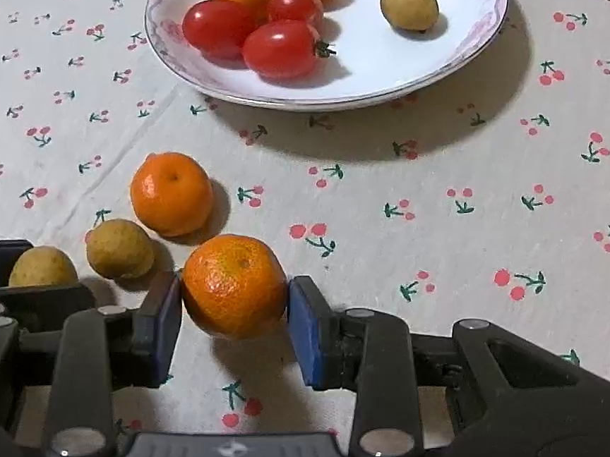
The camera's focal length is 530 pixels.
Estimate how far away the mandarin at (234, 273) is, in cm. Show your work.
Actual span ≈ 2.9 cm
Edges: (234, 235), (234, 338)
Span in the image = 338 − 235 = 103 px
Depth = focal length × actual span / span in the image = 530 × 2.9 / 103 = 14.9 cm
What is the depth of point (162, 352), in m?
0.104
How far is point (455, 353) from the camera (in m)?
0.083
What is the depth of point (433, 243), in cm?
18.7
